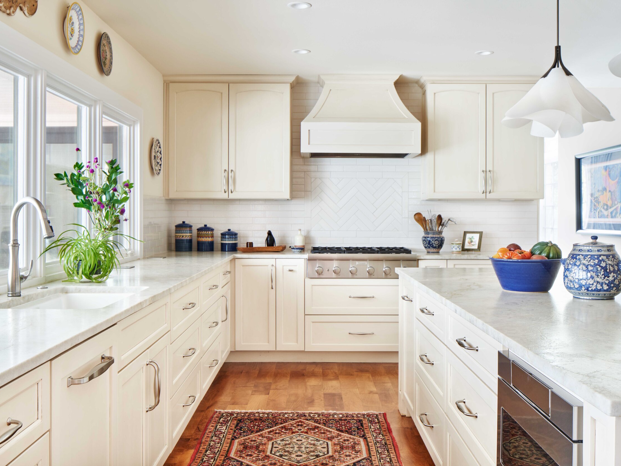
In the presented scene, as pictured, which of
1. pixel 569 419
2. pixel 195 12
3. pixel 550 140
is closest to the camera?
pixel 569 419

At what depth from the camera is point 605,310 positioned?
150 cm

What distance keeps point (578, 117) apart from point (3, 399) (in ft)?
6.04

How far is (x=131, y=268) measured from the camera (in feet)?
9.61

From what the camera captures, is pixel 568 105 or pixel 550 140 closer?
pixel 568 105

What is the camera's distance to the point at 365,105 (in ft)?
13.1

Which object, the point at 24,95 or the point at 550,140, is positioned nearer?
the point at 24,95

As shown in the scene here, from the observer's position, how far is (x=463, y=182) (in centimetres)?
408

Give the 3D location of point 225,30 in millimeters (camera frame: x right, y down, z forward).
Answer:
(-563, -1334, 3137)

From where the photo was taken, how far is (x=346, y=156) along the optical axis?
4289 mm

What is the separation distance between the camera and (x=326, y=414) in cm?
291

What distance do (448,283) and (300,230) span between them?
234 cm

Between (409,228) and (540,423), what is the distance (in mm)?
3418

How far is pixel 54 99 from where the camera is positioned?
253 cm

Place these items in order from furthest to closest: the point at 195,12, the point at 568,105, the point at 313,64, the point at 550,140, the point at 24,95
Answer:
the point at 550,140
the point at 313,64
the point at 195,12
the point at 24,95
the point at 568,105

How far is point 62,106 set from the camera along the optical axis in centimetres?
262

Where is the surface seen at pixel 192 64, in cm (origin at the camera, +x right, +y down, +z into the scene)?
(-95, -136, 382)

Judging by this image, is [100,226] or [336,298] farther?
[336,298]

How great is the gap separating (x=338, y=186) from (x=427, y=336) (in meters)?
2.40

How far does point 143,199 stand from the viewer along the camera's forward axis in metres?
3.67

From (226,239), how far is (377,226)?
1394 millimetres

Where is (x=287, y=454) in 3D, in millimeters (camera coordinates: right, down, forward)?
(-117, 1126, 2411)

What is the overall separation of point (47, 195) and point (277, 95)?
7.11ft
